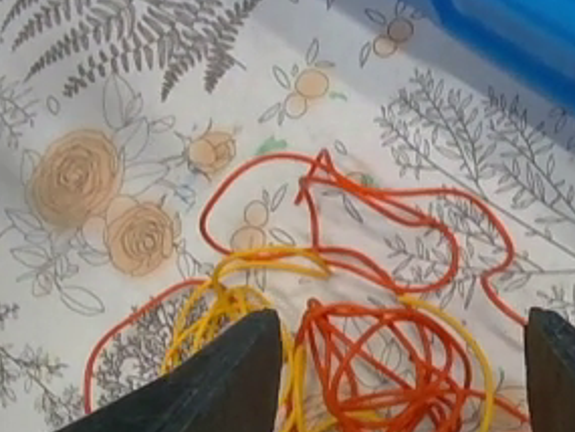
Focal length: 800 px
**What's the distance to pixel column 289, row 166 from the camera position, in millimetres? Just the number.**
279

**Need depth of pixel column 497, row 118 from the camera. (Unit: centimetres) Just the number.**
25.4

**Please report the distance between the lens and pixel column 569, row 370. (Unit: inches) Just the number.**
4.1

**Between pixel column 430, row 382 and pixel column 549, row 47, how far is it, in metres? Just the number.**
0.104

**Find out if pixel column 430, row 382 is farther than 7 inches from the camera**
Yes

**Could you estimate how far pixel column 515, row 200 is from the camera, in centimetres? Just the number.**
24.3

